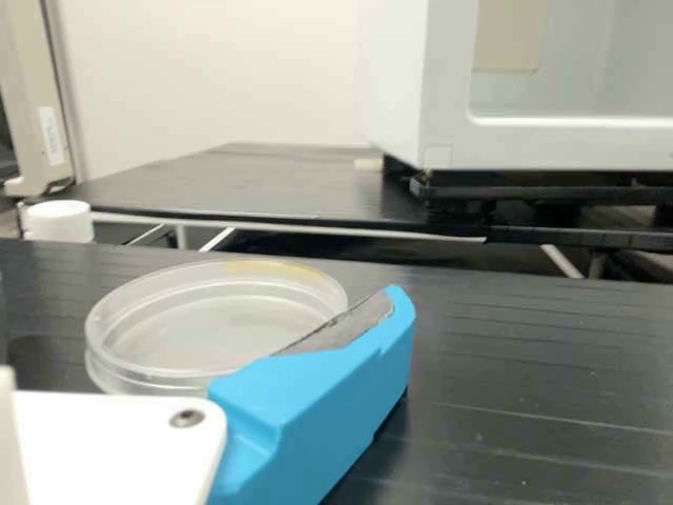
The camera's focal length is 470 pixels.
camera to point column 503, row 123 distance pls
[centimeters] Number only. 34.6
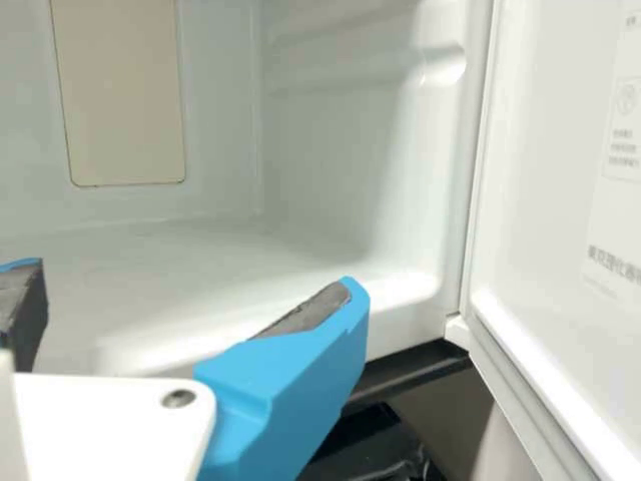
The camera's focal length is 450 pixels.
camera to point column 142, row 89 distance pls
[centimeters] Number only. 38.7
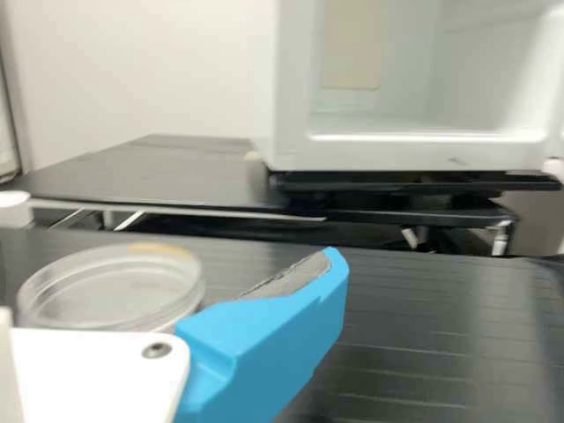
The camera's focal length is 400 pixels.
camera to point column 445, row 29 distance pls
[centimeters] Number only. 59.7
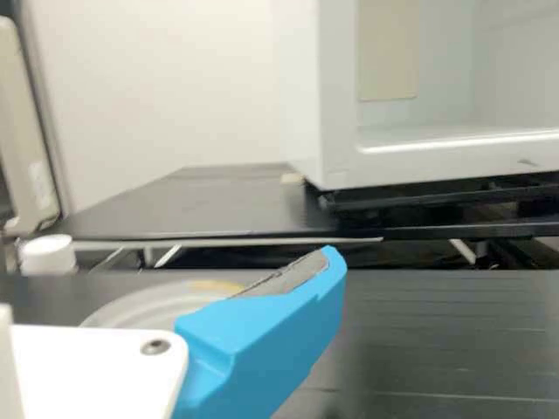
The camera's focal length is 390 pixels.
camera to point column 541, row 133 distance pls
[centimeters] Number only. 39.1
